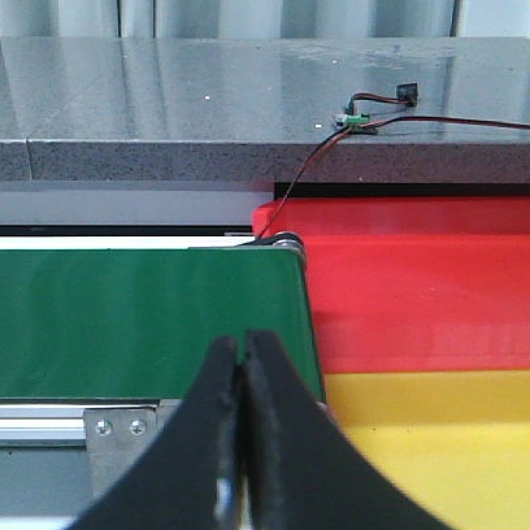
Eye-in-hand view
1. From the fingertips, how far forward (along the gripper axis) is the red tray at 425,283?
about 36.4 centimetres
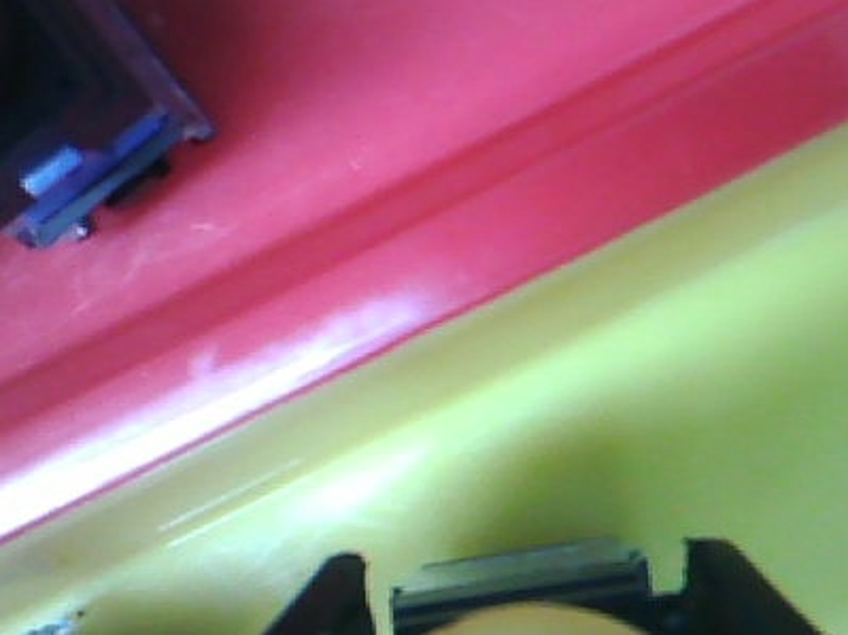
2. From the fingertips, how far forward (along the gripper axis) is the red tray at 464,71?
about 7.7 centimetres
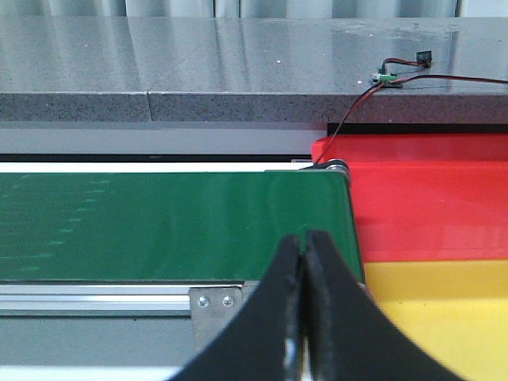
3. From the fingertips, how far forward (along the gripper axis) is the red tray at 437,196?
about 36.6 centimetres
